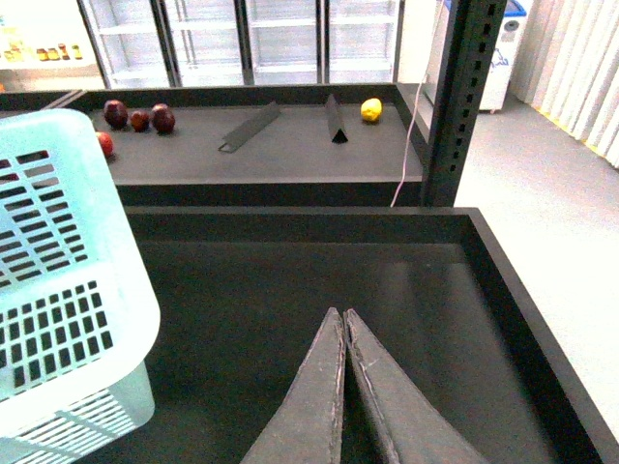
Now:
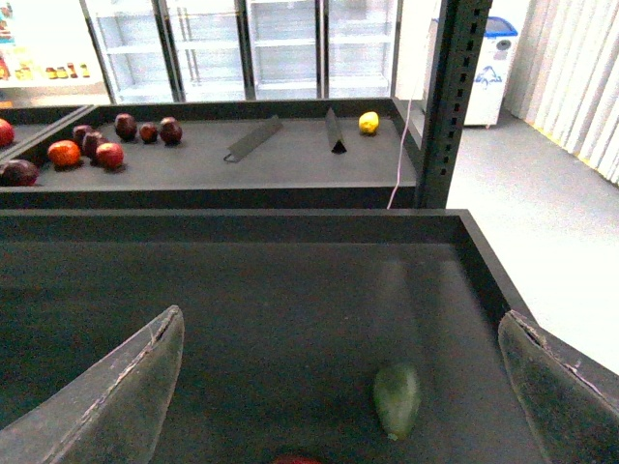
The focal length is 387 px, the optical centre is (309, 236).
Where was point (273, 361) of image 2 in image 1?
[267, 377]
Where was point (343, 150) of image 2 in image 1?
[345, 139]
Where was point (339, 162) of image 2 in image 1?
[341, 153]
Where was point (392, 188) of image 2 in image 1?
[397, 183]
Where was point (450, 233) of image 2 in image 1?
[459, 233]
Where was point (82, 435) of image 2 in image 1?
on the gripper
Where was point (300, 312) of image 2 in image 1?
[297, 321]
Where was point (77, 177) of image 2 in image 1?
hidden
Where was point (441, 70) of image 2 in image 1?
[453, 56]
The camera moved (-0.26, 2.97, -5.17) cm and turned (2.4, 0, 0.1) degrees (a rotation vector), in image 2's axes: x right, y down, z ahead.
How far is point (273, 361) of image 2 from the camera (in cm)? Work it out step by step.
Same point in image 1: (267, 377)
Lens distortion: small
With the camera's turn undone = (267, 377) rotated by (-2.4, 0, -0.1) degrees = (267, 396)
Parallax in y = 396 - 361 = 35 px
Pixels from centre = 396 - 236 = 160 px
Depth = (focal length · move down - pixels from centre · move ahead) / parallax = (387 · 2.97 - 160 · (-5.17)) / 35 = (1149.39 - (-827.2)) / 35 = 1976.59 / 35 = 56.5 cm
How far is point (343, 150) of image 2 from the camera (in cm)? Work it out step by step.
Same point in image 1: (345, 139)
Lens distortion: small
With the camera's turn undone = (345, 139) rotated by (-2.4, 0, -0.1) degrees = (345, 156)
Parallax in y = 156 - 150 = 6 px, too small to triangulate
Depth by eye ≈ 119.5 cm
